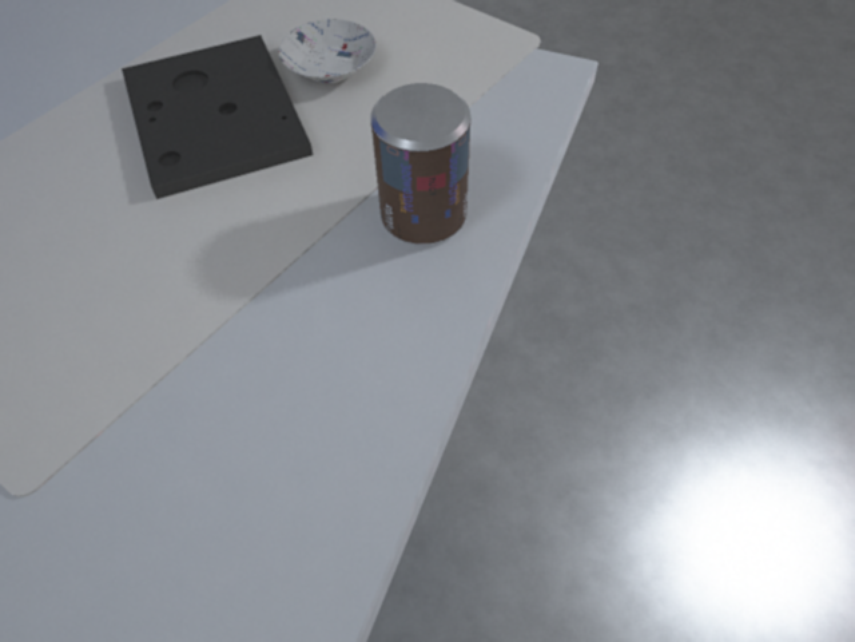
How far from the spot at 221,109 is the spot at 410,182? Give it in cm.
approx. 25 cm
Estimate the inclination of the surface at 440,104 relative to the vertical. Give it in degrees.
approx. 90 deg
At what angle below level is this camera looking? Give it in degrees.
approx. 55 deg
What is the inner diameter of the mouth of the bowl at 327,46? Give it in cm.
approx. 10 cm
